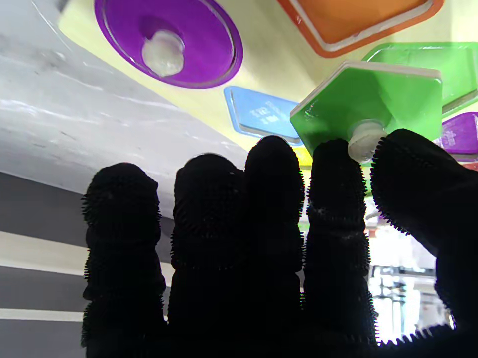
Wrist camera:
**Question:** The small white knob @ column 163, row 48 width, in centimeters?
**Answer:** roughly 1.4 cm

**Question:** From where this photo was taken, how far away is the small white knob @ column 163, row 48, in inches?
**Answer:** roughly 3.5 in

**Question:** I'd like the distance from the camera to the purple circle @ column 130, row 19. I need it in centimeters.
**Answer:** roughly 8.9 cm

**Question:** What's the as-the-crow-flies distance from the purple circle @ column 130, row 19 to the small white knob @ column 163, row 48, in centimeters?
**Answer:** roughly 1.4 cm

